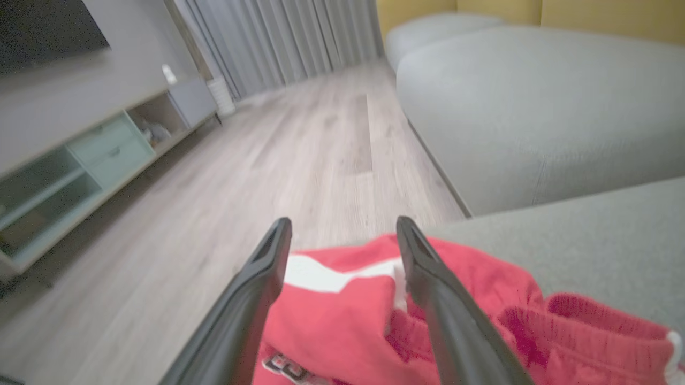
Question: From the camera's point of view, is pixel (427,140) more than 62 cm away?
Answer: Yes

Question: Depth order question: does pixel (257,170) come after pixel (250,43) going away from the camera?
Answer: No

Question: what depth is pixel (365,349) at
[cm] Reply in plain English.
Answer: The scene depth at pixel (365,349) is 11.6 cm.

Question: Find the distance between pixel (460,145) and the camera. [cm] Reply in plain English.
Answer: The scene depth at pixel (460,145) is 62.0 cm.

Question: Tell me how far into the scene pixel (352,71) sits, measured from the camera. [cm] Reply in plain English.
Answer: Relative to the camera, pixel (352,71) sits at a depth of 287.7 cm.

